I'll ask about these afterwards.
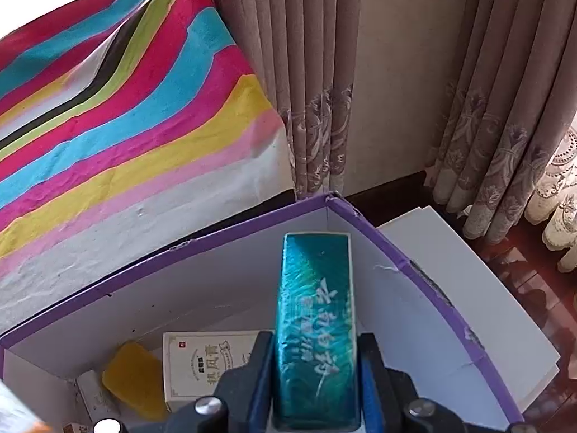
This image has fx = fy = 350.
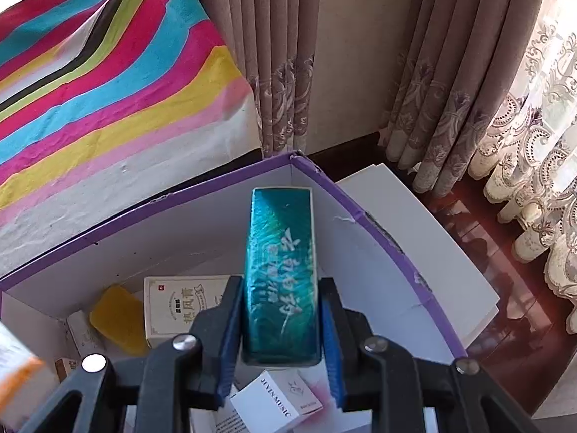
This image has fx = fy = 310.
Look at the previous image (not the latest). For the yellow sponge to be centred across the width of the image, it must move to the right.
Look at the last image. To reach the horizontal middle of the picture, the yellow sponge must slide right.
